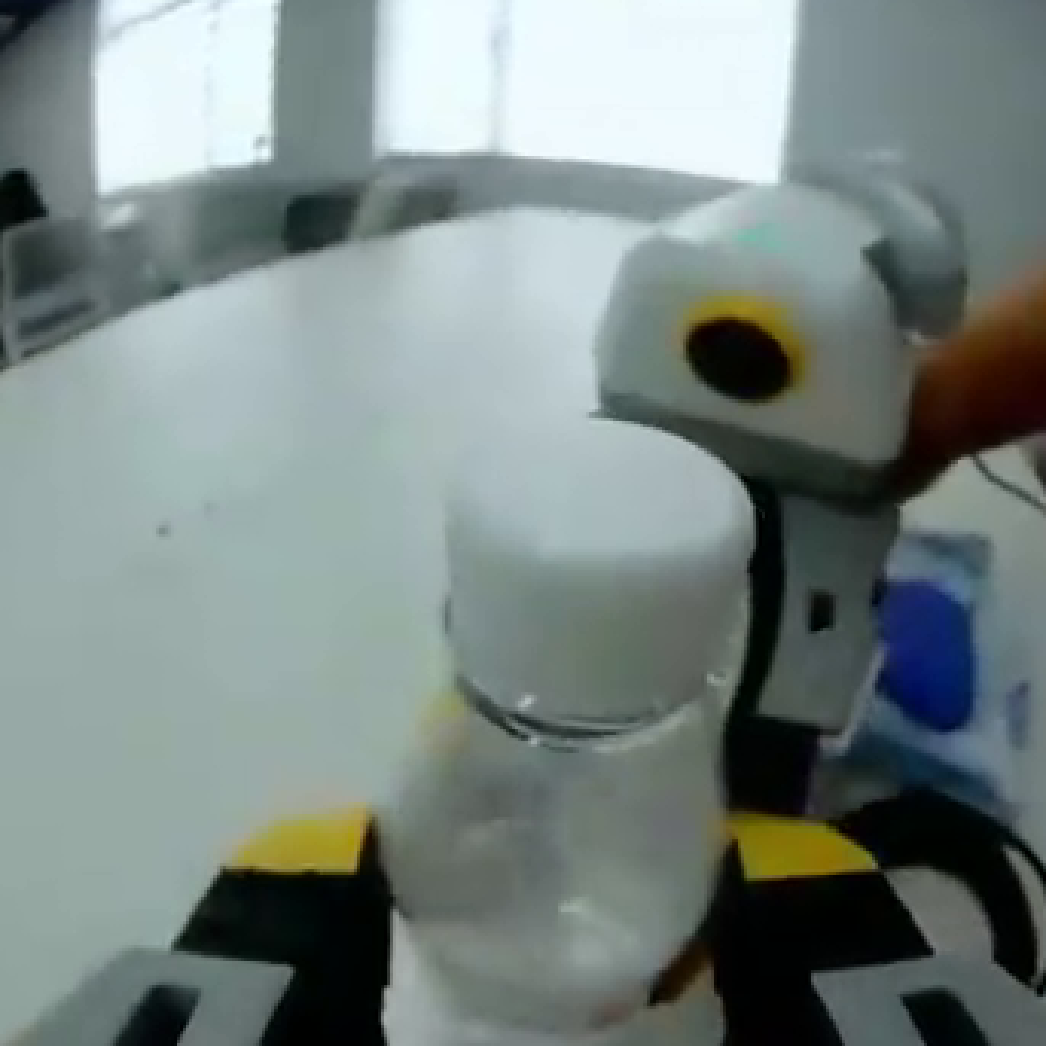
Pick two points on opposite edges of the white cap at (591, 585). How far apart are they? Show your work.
True size: about 3.5 cm
Endpoints: (568, 721), (621, 421)
Size in the image = sqrt((621 - 568)^2 + (721 - 421)^2) = 305 px
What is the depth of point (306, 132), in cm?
254.1
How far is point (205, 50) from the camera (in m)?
2.40
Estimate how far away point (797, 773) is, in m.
0.13
